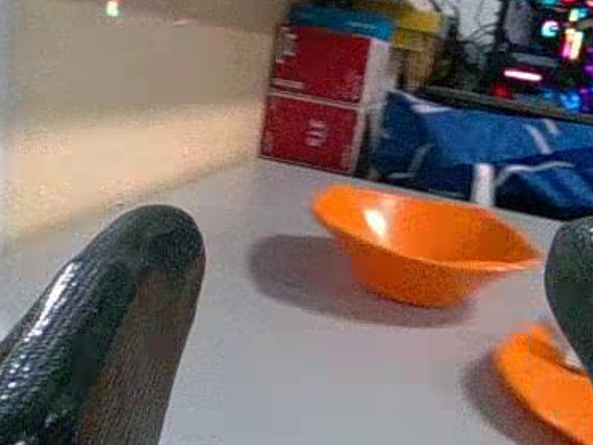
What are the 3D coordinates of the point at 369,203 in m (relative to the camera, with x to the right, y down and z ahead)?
(0.068, -0.018, 0.604)

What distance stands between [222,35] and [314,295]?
436mm

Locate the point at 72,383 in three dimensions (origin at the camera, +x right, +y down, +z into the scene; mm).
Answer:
(-21, 15, 62)

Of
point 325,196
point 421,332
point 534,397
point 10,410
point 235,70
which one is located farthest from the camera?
point 235,70

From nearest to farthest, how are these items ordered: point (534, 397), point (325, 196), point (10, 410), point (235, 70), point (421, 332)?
point (10, 410), point (534, 397), point (421, 332), point (325, 196), point (235, 70)

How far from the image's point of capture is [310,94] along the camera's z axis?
97.6cm

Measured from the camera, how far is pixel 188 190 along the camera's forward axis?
730 millimetres

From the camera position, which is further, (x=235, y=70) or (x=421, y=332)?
(x=235, y=70)

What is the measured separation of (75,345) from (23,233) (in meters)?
0.478

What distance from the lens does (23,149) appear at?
1.596ft

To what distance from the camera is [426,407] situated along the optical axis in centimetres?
36.3

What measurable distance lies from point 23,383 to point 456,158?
87.9cm

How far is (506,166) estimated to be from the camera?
2.946ft

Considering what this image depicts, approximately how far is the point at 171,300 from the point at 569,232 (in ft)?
0.195

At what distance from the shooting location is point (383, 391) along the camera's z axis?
372mm

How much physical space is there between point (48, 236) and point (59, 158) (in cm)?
6.4

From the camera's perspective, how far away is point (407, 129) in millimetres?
959

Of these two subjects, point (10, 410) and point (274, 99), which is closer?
point (10, 410)

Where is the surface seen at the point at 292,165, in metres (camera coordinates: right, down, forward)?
(-0.006, -0.089, 1.008)

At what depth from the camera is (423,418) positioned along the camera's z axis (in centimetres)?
35.2

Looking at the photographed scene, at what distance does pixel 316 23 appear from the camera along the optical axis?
979mm

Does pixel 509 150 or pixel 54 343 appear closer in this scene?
pixel 54 343
